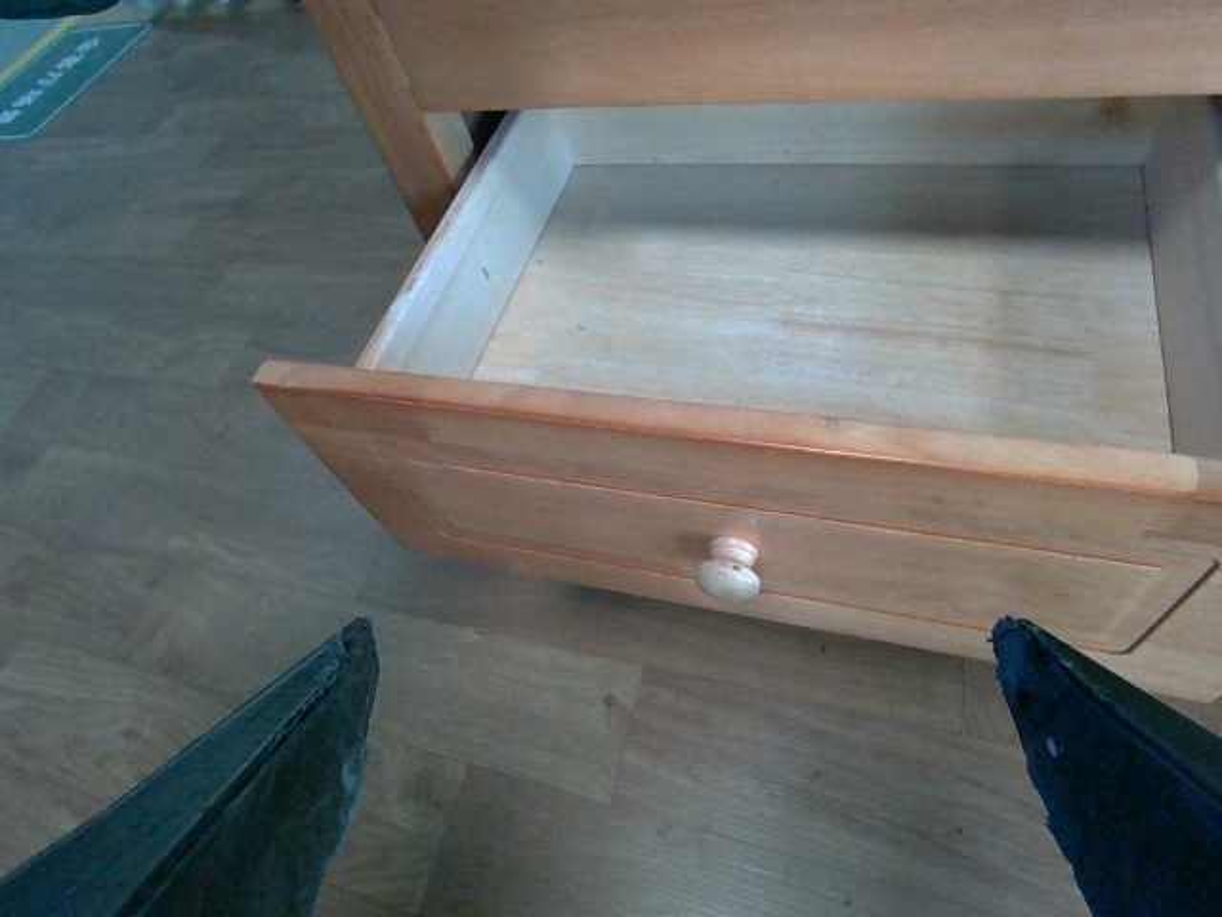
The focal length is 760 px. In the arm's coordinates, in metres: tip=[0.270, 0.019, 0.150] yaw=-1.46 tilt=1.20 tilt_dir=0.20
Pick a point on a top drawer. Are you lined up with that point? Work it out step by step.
Top drawer: at (575, 430)
Where the gripper would land if lowered straight down: below the picture
Offset right in the picture ≈ -0.042 m
Offset up in the picture ≈ 0.120 m
Picture right, in the arm's axes = (cos(yaw), sin(yaw)) = (cos(-1.46), sin(-1.46)) = (0.111, -0.994)
Picture up, in the arm's axes = (-sin(yaw), cos(yaw)) = (0.994, 0.111)
Move = offset right × picture right + offset up × picture up = -0.042 × (0.111, -0.994) + 0.120 × (0.994, 0.111) = (0.115, 0.055) m
New position = tip + move = (0.270, 0.019) + (0.115, 0.055) = (0.385, 0.074) m
Length of the move = √(0.115² + 0.055²) = 0.127 m
Lined up (within 0.02 m)? 0.127 ≥ 0.02, so no
